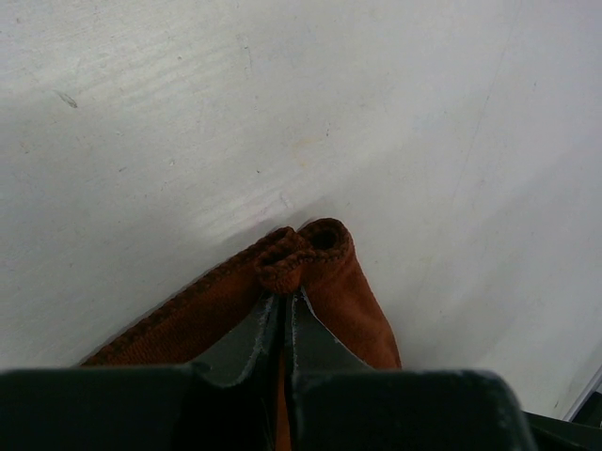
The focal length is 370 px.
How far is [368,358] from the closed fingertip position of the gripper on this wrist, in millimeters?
55

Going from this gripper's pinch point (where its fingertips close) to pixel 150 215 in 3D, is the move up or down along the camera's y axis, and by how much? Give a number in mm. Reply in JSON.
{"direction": "up", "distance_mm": 29}

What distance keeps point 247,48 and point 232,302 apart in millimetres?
94

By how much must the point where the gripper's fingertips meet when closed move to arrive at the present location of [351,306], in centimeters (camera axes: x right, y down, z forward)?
(2.8, 1.0, 1.3)

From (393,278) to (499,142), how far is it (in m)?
0.11

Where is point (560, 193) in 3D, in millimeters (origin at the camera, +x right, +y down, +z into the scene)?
(189, -27, 271)

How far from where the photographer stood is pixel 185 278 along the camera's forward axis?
5.38 inches

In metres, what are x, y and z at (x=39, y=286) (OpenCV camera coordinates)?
(-0.083, 0.018, 0.113)

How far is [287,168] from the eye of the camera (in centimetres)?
15.0

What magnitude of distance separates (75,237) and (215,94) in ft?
0.22

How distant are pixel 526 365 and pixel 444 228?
0.576ft

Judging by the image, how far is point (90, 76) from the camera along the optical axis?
0.11 metres

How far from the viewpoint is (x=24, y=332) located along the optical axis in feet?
0.37

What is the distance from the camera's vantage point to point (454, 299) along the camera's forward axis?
0.23 m

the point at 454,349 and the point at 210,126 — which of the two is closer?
the point at 210,126

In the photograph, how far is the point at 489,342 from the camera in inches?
10.20

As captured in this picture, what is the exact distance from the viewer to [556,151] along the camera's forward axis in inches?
10.10

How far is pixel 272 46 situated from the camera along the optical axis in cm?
13.6

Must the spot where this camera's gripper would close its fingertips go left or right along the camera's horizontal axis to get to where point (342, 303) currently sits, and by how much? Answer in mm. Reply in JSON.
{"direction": "right", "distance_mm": 23}

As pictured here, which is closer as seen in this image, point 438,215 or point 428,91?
point 428,91

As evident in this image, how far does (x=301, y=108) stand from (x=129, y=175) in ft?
0.23

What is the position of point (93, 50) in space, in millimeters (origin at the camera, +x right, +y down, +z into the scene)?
(-64, -53, 108)

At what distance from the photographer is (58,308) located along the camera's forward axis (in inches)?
4.59

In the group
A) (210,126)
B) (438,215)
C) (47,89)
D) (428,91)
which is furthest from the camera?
(438,215)

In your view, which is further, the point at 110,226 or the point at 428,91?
the point at 428,91

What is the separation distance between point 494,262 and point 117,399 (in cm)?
25.3

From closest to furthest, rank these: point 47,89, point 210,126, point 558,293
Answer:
point 47,89 < point 210,126 < point 558,293
